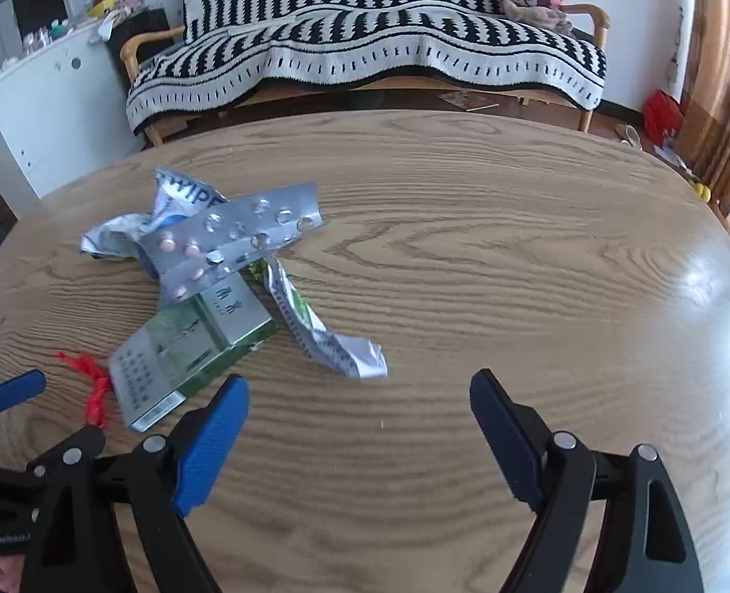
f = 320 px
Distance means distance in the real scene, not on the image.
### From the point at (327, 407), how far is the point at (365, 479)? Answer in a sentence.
Taking depth into account, the point at (327, 407) and the point at (365, 479) are 0.038 m apart.

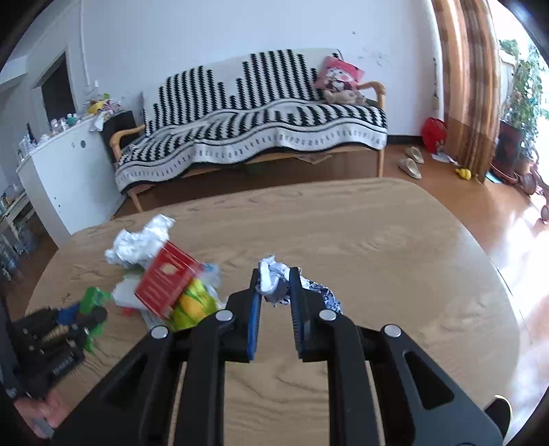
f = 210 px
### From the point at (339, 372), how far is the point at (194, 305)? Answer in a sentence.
Taking depth into account, the point at (339, 372) and the point at (194, 305) are 0.198 m apart.

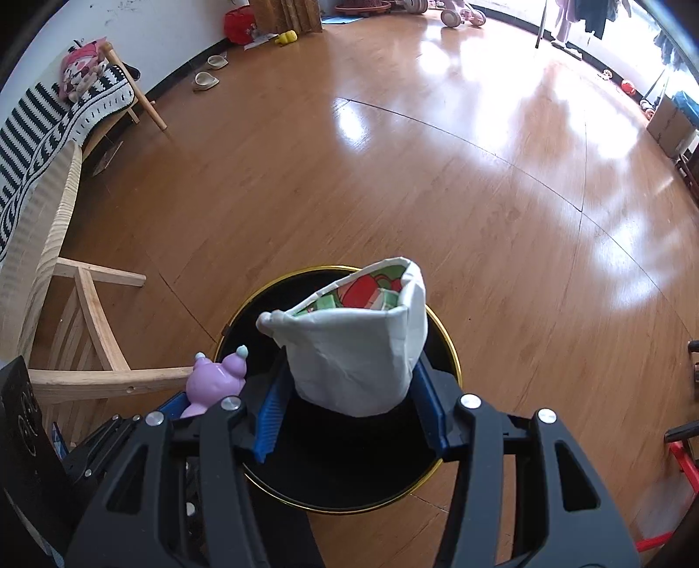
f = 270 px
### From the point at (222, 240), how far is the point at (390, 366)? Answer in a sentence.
Taking depth into account, the point at (222, 240) and the point at (390, 366) are 0.633 m apart.

